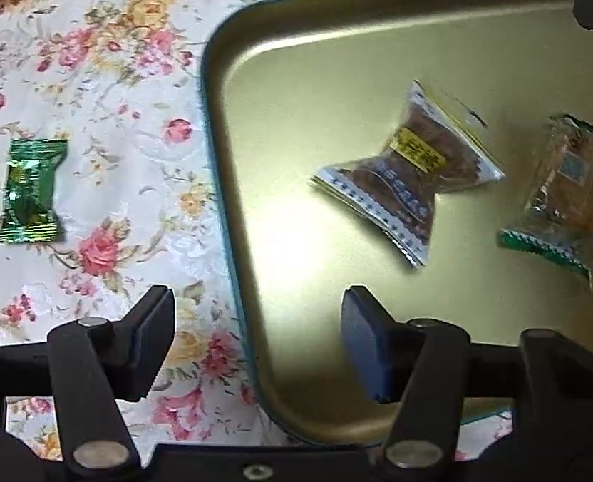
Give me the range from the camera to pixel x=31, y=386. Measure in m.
0.091 m
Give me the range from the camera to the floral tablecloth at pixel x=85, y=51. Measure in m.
0.261 m
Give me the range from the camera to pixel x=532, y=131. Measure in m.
0.263 m
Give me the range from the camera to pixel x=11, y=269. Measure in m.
0.244 m
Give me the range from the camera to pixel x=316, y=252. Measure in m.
0.250 m
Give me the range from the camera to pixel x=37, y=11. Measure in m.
0.268 m
